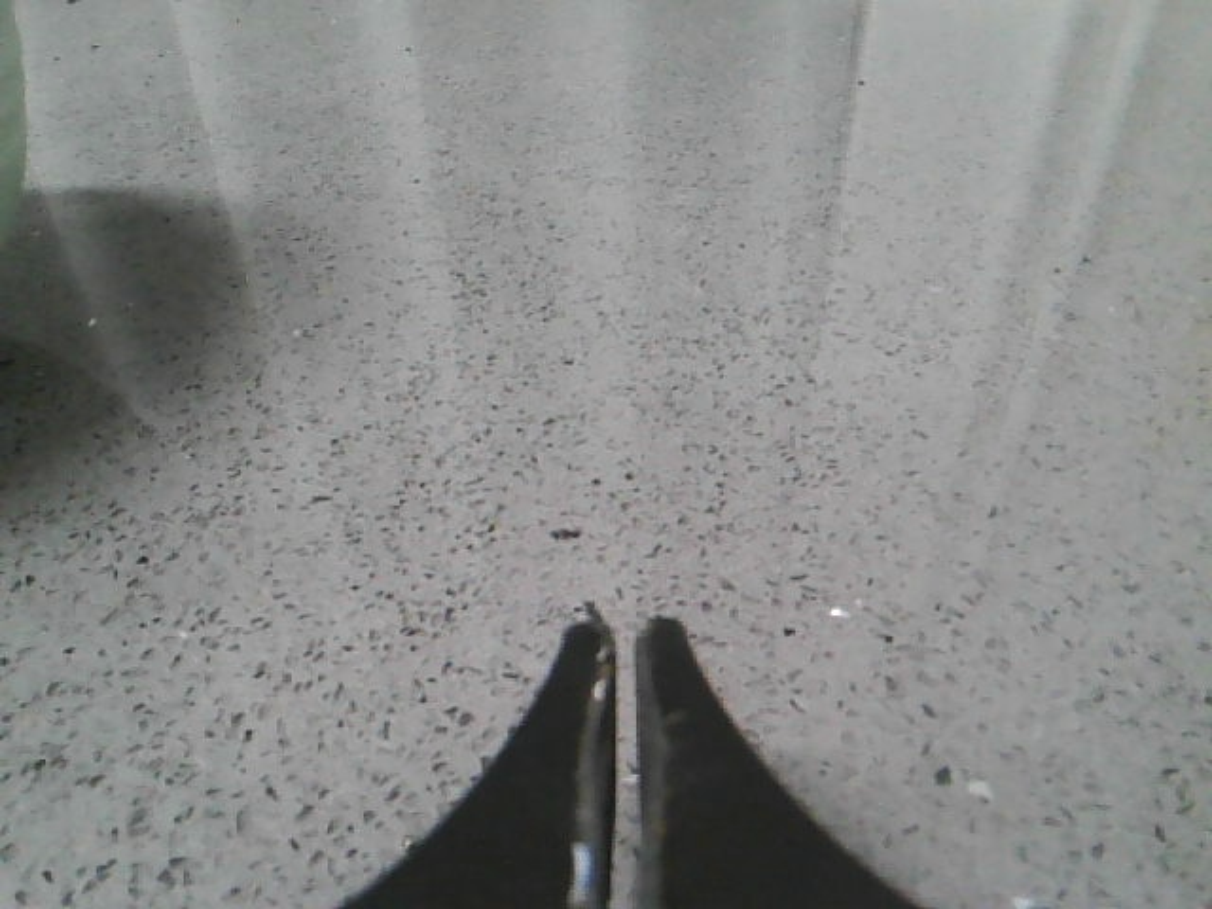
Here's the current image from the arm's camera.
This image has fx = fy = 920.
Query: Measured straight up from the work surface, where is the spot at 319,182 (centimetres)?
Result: 0.0 centimeters.
